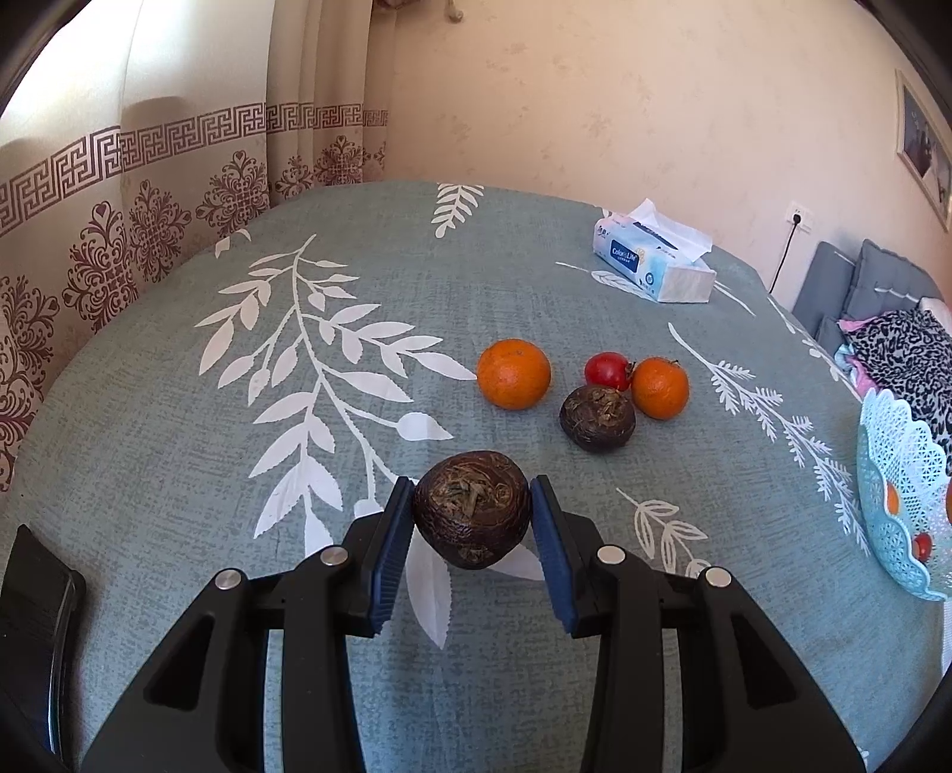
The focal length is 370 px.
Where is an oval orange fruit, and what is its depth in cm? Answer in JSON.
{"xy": [513, 374], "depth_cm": 18.3}
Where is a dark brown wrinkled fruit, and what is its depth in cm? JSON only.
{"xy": [470, 503], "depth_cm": 10.6}
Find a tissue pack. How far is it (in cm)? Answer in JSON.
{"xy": [632, 248], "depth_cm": 33.1}
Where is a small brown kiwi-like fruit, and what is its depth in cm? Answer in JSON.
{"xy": [596, 414], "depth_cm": 17.5}
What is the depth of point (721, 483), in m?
0.171
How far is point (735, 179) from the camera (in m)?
0.847
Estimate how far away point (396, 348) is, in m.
0.227
